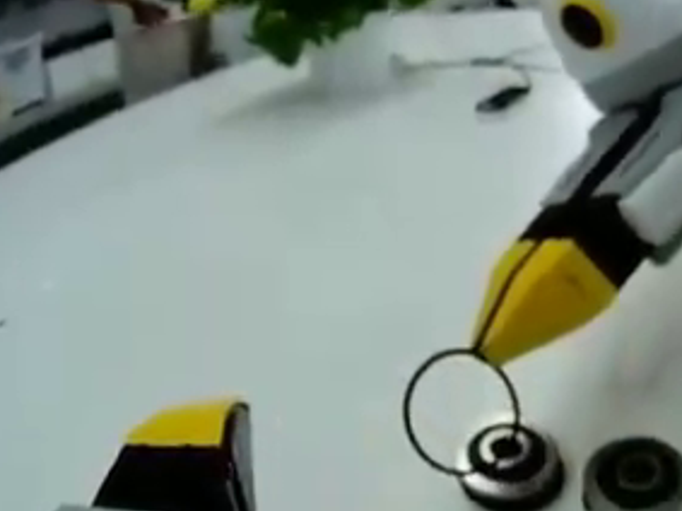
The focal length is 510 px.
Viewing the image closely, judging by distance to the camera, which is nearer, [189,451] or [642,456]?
[189,451]

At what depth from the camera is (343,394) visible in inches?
10.37

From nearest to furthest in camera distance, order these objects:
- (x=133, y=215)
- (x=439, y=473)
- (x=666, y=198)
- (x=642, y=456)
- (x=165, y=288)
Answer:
(x=666, y=198)
(x=642, y=456)
(x=439, y=473)
(x=165, y=288)
(x=133, y=215)

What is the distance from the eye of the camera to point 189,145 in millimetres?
714

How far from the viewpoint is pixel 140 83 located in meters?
1.348

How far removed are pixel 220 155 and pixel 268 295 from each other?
13.38 inches

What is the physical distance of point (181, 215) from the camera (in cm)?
50.0

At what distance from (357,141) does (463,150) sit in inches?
5.54

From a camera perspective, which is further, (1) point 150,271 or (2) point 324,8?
(2) point 324,8

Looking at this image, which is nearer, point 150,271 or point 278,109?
point 150,271

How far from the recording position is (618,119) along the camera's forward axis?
0.654 feet

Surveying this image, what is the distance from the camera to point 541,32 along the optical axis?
110.0 centimetres

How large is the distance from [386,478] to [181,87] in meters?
1.131

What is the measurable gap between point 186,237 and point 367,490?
0.308 metres

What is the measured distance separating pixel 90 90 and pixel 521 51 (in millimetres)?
2010

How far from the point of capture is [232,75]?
118.6cm

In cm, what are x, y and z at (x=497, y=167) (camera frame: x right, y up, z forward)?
(14.7, 8.3, 46.3)

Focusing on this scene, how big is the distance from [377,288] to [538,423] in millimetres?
148

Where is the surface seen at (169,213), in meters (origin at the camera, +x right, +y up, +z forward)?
(-0.179, 0.036, 0.511)

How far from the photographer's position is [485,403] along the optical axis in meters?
0.235

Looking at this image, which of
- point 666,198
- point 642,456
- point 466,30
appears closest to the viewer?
point 666,198

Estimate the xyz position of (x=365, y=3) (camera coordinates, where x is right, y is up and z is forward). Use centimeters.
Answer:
(1.9, 37.0, 70.3)

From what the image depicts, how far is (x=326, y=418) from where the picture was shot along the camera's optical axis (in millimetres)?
251
